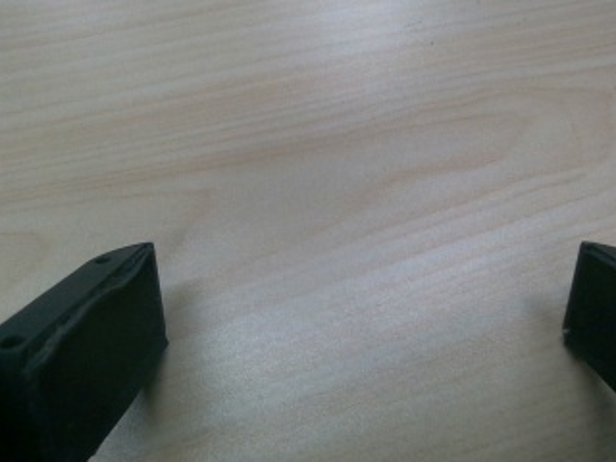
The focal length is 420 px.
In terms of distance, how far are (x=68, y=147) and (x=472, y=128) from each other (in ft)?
0.401

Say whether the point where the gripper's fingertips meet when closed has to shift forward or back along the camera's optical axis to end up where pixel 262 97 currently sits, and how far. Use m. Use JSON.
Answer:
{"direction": "forward", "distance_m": 0.021}

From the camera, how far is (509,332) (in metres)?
0.097

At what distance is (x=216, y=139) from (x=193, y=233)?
3.2 centimetres

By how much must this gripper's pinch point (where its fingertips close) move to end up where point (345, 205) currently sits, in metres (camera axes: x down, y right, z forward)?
(-0.015, -0.003, 0.002)

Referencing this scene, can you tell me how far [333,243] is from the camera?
0.110m

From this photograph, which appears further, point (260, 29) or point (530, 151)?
point (260, 29)

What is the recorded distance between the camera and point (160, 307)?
85 millimetres

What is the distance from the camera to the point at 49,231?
0.375ft

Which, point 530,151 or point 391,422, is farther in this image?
point 530,151

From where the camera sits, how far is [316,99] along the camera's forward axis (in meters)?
0.133

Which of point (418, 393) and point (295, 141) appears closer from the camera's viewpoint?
point (418, 393)

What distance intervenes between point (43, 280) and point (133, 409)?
1.69 inches

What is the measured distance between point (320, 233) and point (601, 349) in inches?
2.60

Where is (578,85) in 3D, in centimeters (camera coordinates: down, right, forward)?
(-4.7, 8.8, 13.2)

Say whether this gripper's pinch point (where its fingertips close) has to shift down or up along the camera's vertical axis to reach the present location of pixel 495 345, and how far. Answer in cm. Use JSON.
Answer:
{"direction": "down", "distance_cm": 1.9}

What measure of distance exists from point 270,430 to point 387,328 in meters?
0.035

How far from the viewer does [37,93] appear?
0.451 ft

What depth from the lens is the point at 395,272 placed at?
0.106m

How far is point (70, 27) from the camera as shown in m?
0.152

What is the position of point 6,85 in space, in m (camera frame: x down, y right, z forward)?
(-0.048, -0.099, 0.139)

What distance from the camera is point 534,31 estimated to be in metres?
0.144

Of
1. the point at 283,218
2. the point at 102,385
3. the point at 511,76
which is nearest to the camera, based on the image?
the point at 102,385

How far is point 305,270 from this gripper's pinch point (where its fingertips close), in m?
0.016

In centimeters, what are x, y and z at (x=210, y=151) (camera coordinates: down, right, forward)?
(-2.4, -2.9, 12.5)

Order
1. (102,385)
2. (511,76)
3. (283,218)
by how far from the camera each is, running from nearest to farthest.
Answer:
(102,385) < (283,218) < (511,76)

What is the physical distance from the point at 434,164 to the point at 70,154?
0.107 metres
